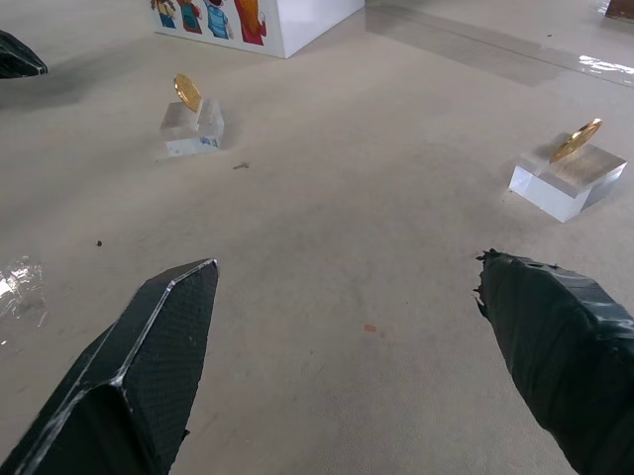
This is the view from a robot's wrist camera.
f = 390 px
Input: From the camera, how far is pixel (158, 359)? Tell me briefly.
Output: Maybe 6.7 centimetres.
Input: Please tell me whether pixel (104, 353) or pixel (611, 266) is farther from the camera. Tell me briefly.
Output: Farther: pixel (611, 266)
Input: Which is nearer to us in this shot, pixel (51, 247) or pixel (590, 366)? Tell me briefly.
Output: Pixel (590, 366) is nearer the lens.
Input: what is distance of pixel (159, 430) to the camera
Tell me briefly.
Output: Estimated at 6.5 centimetres.
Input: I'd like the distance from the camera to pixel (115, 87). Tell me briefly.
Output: Around 30.4 centimetres.
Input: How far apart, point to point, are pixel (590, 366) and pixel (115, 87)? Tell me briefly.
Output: Around 34.2 centimetres.
